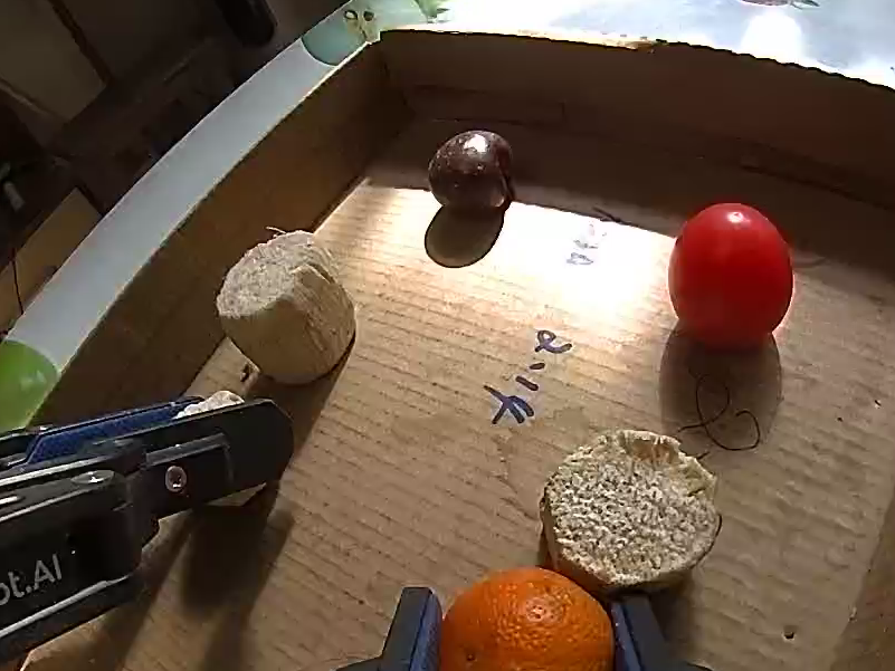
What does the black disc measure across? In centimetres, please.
not in the image
Please tell me the depth of the flat beige disc as seen from the camera. In centimetres, please.
11.7 cm
